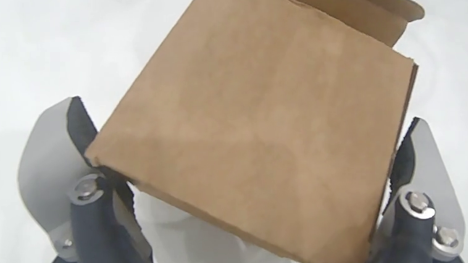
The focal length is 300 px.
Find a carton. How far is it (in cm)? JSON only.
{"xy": [265, 109], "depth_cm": 10.2}
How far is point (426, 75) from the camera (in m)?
0.213
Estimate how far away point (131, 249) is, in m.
0.072
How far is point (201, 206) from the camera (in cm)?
8.7
